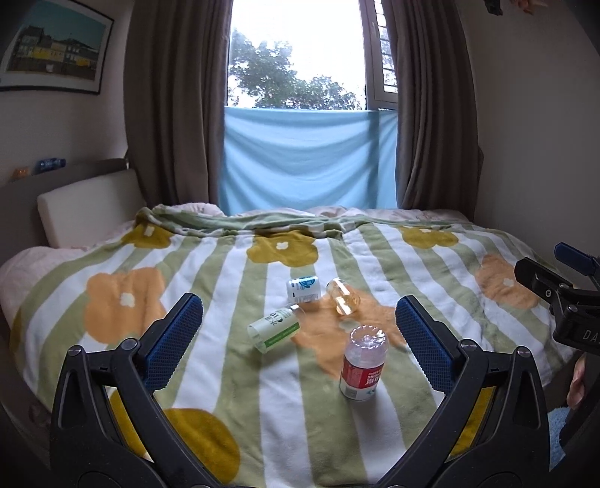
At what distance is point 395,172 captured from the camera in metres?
1.287

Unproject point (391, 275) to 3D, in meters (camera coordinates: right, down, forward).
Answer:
(0.271, 0.135, 0.640)

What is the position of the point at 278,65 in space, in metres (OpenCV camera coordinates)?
(-0.126, -0.987, 1.129)

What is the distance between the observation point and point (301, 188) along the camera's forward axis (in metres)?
1.354

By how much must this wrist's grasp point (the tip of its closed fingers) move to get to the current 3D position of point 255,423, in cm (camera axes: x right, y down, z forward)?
(-6.6, 25.0, 11.6)

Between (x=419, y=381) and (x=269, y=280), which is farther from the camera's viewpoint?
(x=269, y=280)

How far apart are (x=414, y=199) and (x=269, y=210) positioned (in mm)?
846

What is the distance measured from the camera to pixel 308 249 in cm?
78.9

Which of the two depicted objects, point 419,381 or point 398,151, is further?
point 398,151

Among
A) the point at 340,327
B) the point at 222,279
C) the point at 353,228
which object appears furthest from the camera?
the point at 353,228

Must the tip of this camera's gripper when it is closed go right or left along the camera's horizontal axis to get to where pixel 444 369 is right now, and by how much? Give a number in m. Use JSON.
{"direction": "right", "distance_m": 0.052}

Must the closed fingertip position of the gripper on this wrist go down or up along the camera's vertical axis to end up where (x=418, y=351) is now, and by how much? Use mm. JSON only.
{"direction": "down", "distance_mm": 19}

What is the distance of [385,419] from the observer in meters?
0.244

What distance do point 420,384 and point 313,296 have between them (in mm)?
318

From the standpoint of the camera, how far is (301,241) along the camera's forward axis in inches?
32.57

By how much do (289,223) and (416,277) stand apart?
0.513 m

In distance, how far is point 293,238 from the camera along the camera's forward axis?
843mm

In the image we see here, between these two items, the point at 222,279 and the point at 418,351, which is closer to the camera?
the point at 418,351

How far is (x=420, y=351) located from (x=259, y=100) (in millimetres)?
1418

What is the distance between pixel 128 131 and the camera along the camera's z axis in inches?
37.32

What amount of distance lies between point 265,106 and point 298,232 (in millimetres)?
841

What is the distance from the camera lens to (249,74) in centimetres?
113.5

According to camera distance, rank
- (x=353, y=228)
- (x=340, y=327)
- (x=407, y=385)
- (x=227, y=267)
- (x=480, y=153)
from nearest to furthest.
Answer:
(x=407, y=385), (x=340, y=327), (x=227, y=267), (x=353, y=228), (x=480, y=153)

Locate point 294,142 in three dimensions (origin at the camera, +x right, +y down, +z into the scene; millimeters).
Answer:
(-28, -502, 1268)

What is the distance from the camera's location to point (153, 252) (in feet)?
2.158

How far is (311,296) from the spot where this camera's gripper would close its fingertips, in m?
0.418

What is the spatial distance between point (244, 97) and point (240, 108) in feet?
0.302
